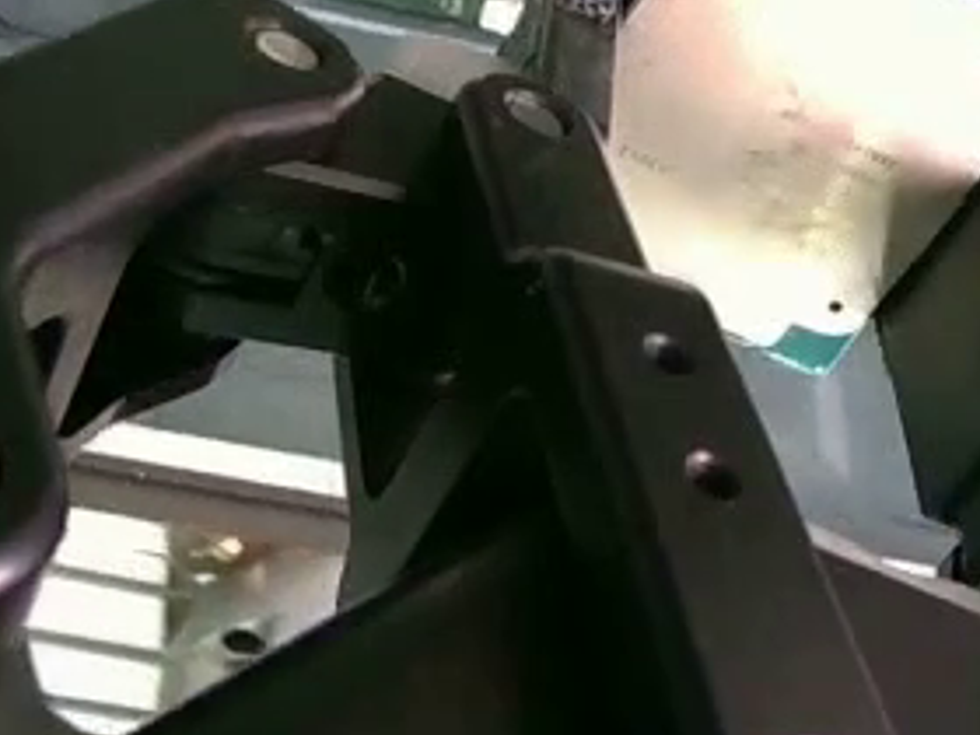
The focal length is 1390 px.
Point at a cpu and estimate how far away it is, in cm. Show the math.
Location: (831, 120)
Edges: (617, 26), (952, 208)
Size in the image = sqrt((952 - 617)^2 + (208 - 26)^2) = 381 px
Physical size ≈ 4.3 cm
Depth = focal length * physical size / size in the image = 1390 * 4.3 / 381 = 15.7 cm
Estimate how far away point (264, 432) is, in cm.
20.5
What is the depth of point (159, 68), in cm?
9.7
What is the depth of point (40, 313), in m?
0.081
